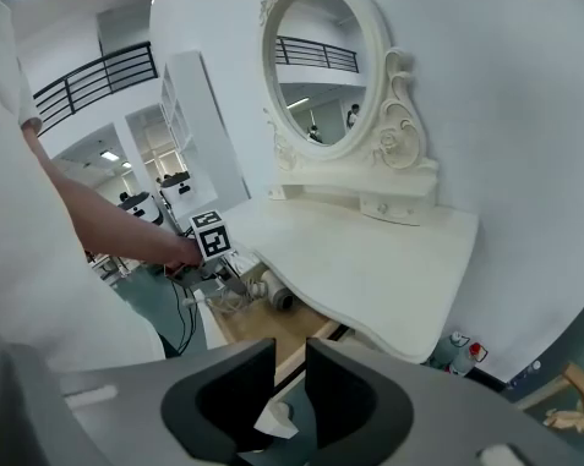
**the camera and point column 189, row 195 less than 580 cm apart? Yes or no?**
yes

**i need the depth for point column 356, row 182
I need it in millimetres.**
About 525 mm.

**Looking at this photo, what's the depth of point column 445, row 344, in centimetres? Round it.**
Around 54 cm.

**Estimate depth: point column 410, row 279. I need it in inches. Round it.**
Maybe 11 in.

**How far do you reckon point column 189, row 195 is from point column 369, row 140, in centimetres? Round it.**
Approximately 263 cm.

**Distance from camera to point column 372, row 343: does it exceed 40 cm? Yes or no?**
no

